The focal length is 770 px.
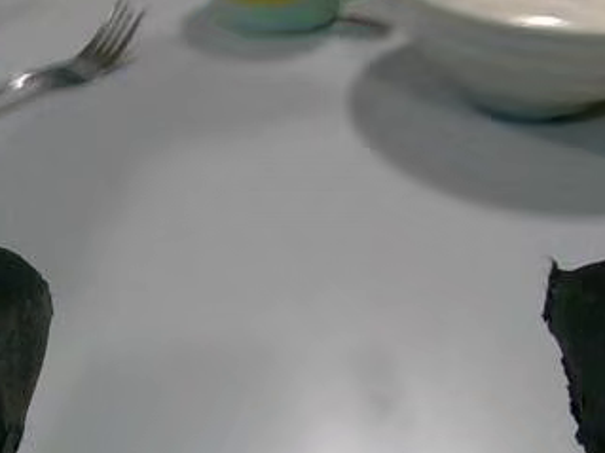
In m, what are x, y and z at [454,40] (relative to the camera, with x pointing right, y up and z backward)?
(0.062, 0.077, -0.325)

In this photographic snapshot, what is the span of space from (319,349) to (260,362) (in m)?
0.02

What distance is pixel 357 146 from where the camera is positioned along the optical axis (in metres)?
0.36

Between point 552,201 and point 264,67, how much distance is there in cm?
16.6

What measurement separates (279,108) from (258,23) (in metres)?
0.08

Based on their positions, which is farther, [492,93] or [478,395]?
[492,93]

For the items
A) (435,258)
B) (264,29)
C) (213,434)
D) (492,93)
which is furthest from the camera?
(264,29)

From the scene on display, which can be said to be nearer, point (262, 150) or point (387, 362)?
point (387, 362)

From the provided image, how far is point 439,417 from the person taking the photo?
0.796 ft

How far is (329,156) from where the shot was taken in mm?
350

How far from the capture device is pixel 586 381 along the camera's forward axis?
93 millimetres

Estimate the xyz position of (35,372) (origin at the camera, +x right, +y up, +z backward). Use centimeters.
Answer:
(-3.4, -1.9, -9.6)

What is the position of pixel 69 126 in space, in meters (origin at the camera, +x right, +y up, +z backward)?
(-0.113, 0.048, -0.365)

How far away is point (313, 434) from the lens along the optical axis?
0.24 metres

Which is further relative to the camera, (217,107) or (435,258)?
(217,107)

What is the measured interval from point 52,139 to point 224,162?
0.276ft

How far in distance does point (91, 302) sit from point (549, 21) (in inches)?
10.94

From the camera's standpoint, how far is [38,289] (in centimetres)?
9.7

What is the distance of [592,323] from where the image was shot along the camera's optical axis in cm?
9.1

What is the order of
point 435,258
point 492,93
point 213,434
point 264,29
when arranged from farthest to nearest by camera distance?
point 264,29, point 492,93, point 435,258, point 213,434

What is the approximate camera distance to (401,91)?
1.286 ft

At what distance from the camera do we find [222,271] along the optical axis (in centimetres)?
29.1

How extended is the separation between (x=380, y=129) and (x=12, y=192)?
16.9 centimetres
